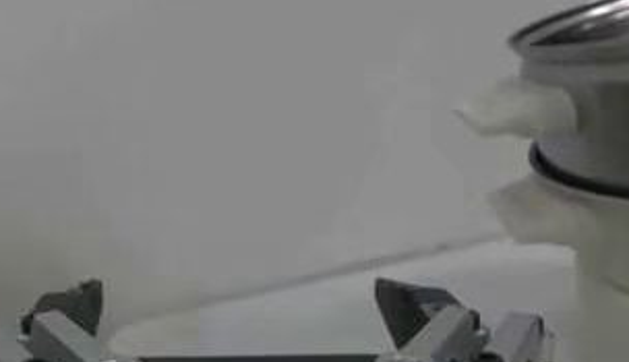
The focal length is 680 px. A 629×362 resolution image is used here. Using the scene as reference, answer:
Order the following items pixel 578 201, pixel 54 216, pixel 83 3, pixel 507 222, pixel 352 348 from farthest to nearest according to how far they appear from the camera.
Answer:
pixel 54 216, pixel 83 3, pixel 352 348, pixel 507 222, pixel 578 201

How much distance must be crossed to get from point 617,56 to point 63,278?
2.052ft

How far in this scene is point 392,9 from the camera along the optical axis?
682 mm

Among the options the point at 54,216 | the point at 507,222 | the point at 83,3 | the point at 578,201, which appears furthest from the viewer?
the point at 54,216

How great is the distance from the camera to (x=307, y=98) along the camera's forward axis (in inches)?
27.74

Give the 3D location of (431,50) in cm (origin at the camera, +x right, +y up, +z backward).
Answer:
(11.2, 12.9, -69.3)

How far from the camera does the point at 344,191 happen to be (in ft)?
2.395

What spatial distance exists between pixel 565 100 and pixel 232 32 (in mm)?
409

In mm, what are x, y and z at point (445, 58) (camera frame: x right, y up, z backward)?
(126, 121, -696)

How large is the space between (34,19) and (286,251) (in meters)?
0.367

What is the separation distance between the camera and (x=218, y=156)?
0.719 meters

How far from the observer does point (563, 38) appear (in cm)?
46.8

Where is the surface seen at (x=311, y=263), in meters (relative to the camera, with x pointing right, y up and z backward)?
(-0.006, -0.088, -0.750)

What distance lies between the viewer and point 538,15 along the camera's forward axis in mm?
685

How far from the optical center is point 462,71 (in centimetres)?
69.9

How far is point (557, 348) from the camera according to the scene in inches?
20.07

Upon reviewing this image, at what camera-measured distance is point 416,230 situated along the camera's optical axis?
742 mm

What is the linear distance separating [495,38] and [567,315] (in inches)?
10.81

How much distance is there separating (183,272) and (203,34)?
0.262 meters

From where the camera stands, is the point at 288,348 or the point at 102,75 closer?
the point at 288,348

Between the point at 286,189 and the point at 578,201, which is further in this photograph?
the point at 286,189

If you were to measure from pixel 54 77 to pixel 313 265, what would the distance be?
1.130ft

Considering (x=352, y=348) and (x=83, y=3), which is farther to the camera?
(x=83, y=3)
